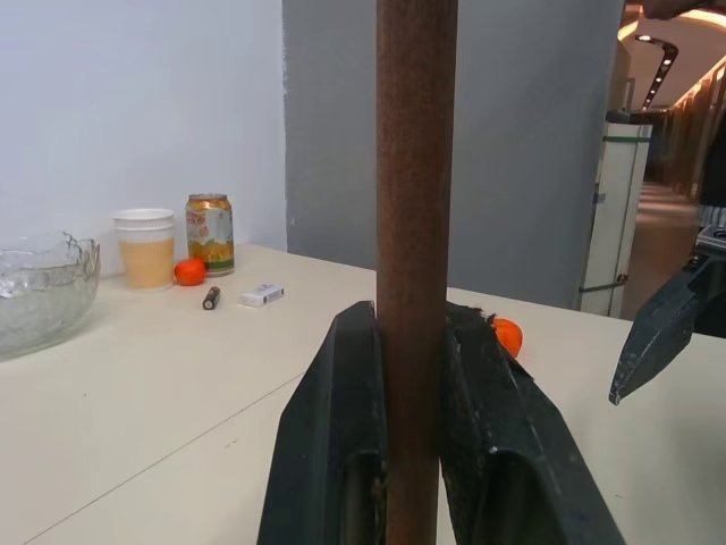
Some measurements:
From the camera's viewpoint, the farther of point x=290, y=299 and point x=430, y=425 is point x=290, y=299.
From the lens, point x=210, y=218 is about 0.656 m away.
The Euclidean distance from point x=290, y=299 to point x=57, y=286 measures 0.256 m.
Straight-line distance, point x=81, y=310 to point x=210, y=218: 0.241 m.
